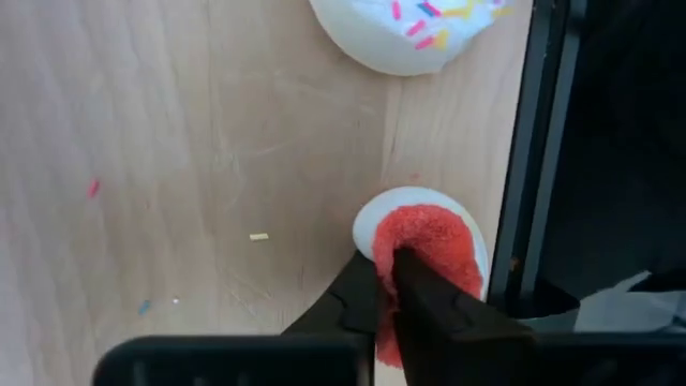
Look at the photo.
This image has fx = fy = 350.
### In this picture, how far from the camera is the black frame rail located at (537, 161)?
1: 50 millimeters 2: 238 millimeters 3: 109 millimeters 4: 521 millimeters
3

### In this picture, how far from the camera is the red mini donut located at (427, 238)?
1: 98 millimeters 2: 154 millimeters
1

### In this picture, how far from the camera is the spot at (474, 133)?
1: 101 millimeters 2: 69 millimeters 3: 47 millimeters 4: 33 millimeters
1

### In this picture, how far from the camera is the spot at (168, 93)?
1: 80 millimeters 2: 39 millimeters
1

